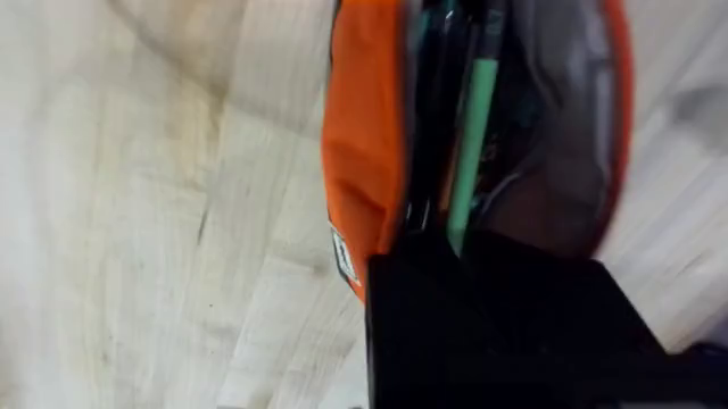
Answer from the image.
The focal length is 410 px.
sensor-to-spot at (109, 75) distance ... 216 mm
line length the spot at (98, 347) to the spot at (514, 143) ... 352 mm
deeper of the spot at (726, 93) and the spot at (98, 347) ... the spot at (98, 347)
